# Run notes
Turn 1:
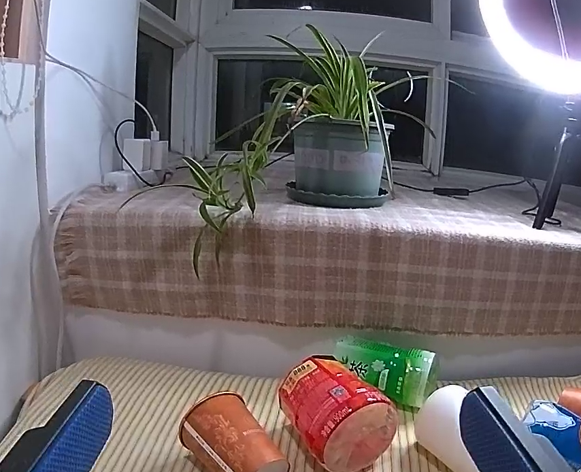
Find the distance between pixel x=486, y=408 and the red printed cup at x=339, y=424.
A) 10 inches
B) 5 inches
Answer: A
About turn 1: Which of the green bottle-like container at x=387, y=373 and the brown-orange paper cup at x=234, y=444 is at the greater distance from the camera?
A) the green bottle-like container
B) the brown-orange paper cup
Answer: A
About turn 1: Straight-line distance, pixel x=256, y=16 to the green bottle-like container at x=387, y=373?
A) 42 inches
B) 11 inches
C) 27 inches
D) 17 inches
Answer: A
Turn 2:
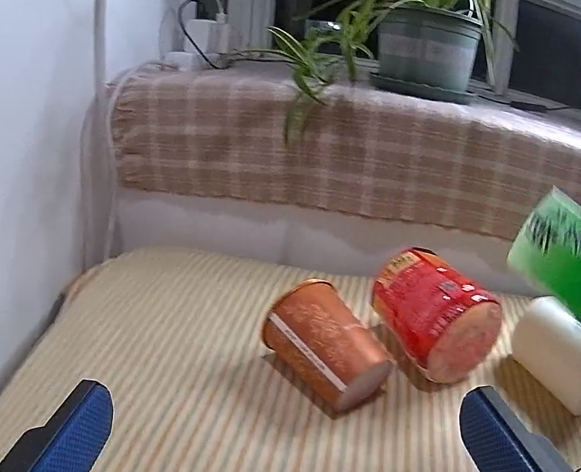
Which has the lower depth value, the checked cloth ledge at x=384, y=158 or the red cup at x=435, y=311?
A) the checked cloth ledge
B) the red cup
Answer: B
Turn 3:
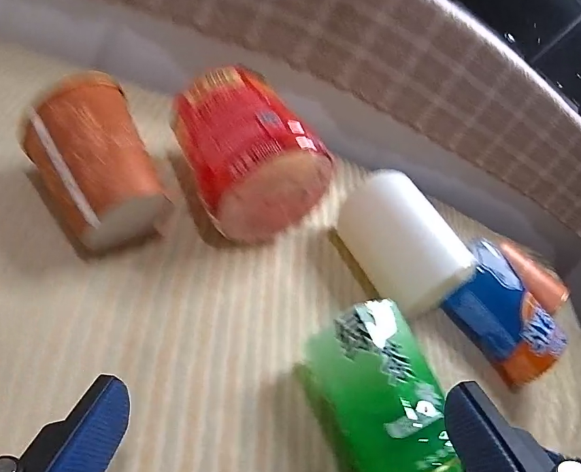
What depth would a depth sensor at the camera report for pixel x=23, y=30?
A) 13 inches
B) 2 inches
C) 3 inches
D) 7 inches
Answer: A
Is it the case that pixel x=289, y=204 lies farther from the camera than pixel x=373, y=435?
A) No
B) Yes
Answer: B
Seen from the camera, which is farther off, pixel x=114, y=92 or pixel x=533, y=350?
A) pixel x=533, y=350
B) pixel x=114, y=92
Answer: A
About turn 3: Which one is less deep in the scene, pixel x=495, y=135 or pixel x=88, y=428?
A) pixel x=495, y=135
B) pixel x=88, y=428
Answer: B
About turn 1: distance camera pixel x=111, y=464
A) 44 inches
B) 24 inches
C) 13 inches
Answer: C
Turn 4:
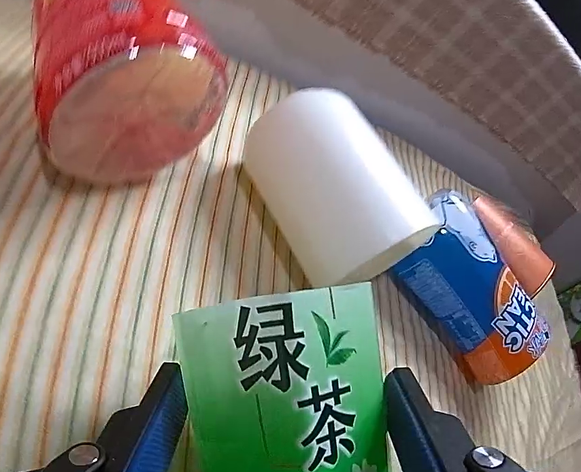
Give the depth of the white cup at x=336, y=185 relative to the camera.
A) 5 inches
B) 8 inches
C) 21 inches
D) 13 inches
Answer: B
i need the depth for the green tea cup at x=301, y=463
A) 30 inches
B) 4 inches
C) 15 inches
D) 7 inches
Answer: B
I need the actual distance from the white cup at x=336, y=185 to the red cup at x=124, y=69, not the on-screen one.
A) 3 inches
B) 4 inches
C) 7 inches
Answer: B
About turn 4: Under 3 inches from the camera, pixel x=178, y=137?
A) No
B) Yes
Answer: A
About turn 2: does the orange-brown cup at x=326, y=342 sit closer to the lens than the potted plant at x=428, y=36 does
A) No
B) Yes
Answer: B
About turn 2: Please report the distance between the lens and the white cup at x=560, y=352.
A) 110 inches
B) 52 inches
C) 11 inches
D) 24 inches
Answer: C
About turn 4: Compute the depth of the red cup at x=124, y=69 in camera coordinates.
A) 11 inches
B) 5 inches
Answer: B
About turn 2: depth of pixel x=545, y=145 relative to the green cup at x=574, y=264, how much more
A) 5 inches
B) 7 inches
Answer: B
